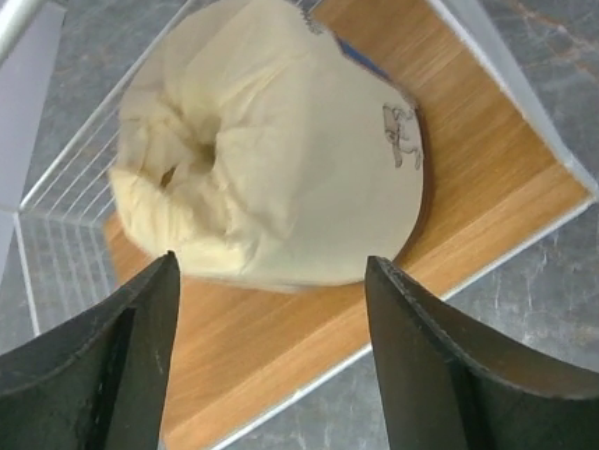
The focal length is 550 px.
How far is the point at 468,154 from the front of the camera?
0.880 feet

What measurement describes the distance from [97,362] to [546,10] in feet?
0.893

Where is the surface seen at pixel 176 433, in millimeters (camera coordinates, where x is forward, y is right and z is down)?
(354, -79, 134)

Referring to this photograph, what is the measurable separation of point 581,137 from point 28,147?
1.693ft

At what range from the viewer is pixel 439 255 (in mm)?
270

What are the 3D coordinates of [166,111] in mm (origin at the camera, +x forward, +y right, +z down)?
(222, -55, -47)

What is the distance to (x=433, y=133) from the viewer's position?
0.280 m

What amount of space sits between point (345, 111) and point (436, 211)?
9.2cm

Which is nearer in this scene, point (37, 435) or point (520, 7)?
point (37, 435)

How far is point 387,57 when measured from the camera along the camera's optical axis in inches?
11.89

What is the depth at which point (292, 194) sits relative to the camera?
0.187 meters

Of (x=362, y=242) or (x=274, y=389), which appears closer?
(x=362, y=242)

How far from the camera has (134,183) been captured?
20.6cm

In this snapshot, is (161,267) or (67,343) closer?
(67,343)

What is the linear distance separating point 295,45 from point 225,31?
0.032m

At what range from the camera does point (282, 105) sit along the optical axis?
189 mm

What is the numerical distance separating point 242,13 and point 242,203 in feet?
0.249

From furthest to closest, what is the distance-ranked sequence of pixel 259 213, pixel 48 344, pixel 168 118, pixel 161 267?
pixel 168 118
pixel 259 213
pixel 161 267
pixel 48 344

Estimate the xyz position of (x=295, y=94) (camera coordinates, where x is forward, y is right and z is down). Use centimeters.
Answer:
(19.0, -0.2, -4.6)

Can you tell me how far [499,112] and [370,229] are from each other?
3.70 inches

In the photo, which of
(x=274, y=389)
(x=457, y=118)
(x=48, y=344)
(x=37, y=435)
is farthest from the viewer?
(x=274, y=389)

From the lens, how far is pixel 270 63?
0.194 metres

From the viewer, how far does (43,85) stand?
1.878ft
